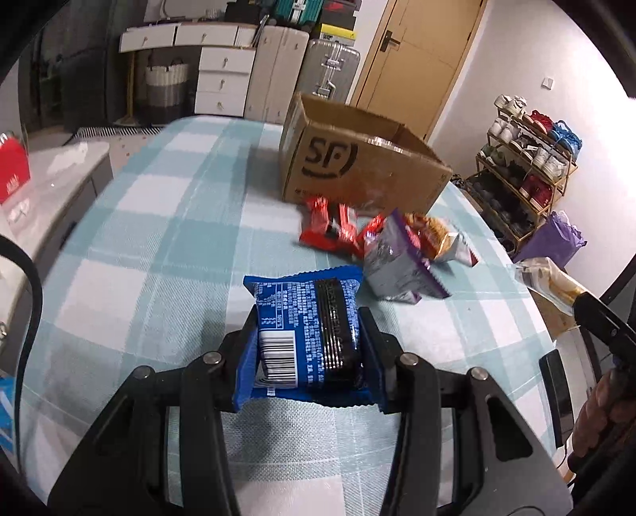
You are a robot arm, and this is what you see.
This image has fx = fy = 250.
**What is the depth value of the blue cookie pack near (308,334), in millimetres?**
roughly 100 mm

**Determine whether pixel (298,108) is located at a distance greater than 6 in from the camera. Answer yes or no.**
yes

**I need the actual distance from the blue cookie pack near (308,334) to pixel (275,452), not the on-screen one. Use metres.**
roughly 0.115 m

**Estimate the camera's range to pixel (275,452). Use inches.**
roughly 5.0 in

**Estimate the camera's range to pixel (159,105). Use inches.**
roughly 55.0 in

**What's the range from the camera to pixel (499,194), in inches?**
roughly 62.6 in

